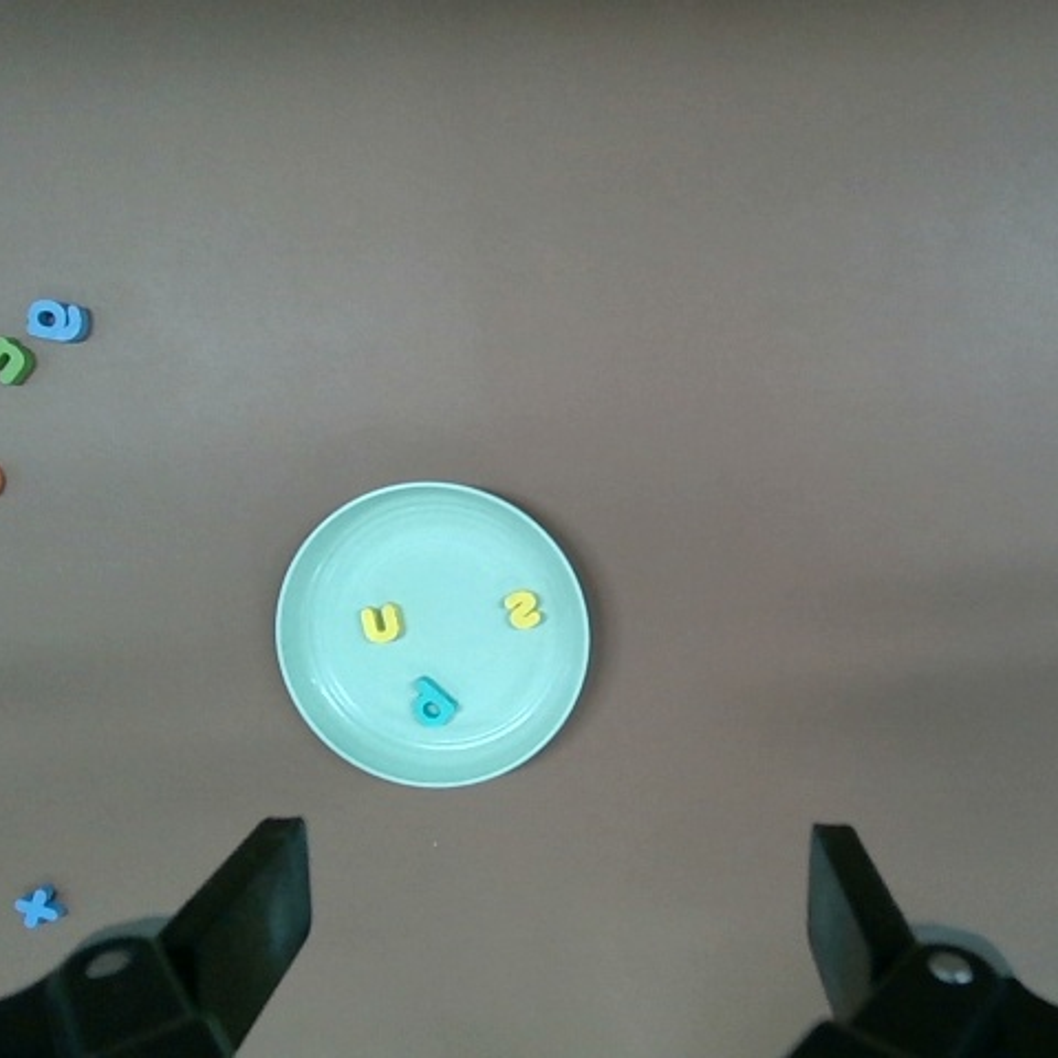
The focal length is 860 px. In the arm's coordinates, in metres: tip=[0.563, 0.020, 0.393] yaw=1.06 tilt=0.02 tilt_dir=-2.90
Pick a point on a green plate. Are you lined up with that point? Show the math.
Green plate: pixel (353, 684)
Going straight down, the gripper lands at: (608, 563)
Gap right in the image ≈ -0.169 m
Gap up in the image ≈ -0.080 m
Image right, in the arm's axes = (cos(yaw), sin(yaw)) = (cos(1.06), sin(1.06)) = (0.489, 0.872)
Image up, in the arm's axes = (-sin(yaw), cos(yaw)) = (-0.872, 0.489)
Move = gap right × image right + gap up × image up = -0.169 × (0.489, 0.872) + (-0.080) × (-0.872, 0.489) = (-0.013, -0.186) m
New position = tip + move = (0.563, 0.020) + (-0.013, -0.186) = (0.550, -0.166) m
Length of the move = √((-0.013)² + (-0.186)²) = 0.186 m
Lined up (within 0.02 m)? 0.186 ≥ 0.02, so no
